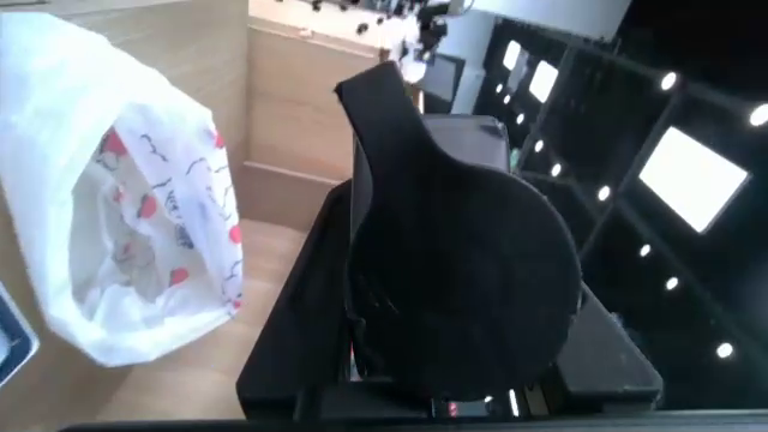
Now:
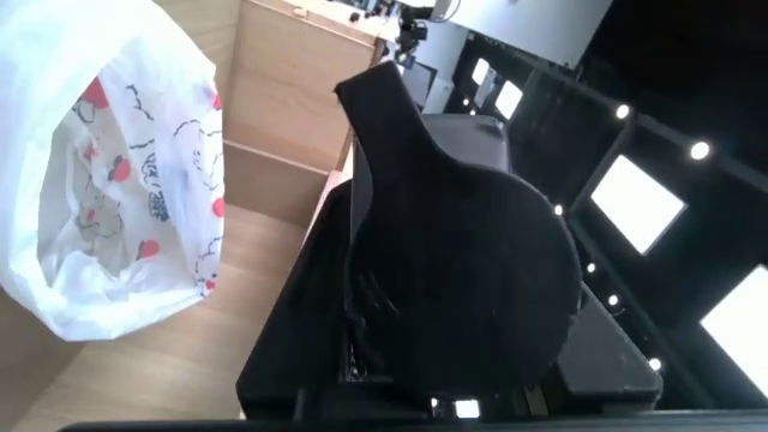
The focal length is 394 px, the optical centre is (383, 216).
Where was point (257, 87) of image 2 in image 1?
[273, 108]
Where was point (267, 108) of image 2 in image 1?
[284, 128]
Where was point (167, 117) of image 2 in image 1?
[178, 158]
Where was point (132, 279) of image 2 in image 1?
[167, 304]
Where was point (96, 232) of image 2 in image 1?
[133, 264]
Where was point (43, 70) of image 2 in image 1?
[56, 142]
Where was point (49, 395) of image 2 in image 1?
[107, 411]
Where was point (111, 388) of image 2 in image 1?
[158, 403]
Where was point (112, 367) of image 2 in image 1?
[158, 384]
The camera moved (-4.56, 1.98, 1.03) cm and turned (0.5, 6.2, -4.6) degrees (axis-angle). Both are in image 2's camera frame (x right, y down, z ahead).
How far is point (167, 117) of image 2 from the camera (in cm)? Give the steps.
Match in image 1: (178, 158)
Lens distortion: small
Corrected for the turn = (178, 158) rotated by (-0.5, -6.2, 4.6) degrees = (126, 139)
Parallax in x = 126 - 167 = -41 px
Pixels from centre = 126 - 383 = -257 px
Depth = (focal length * move right - pixels from centre * move ahead) / parallax = (394 * (-4.56) - (-257) * 1.03) / (-41) = (-1796.64 - (-264.71)) / (-41) = -1531.93 / (-41) = 37.4 cm
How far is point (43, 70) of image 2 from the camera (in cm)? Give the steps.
Match in image 1: (56, 142)
Lens distortion: small
Corrected for the turn = (56, 142) rotated by (-0.5, -6.2, 4.6) degrees = (-15, 108)
Parallax in x = -15 - 43 = -58 px
Pixels from centre = -15 - 383 = -398 px
Depth = (focal length * move right - pixels from centre * move ahead) / parallax = (394 * (-4.56) - (-398) * 1.03) / (-58) = (-1796.64 - (-409.94)) / (-58) = -1386.7 / (-58) = 23.9 cm
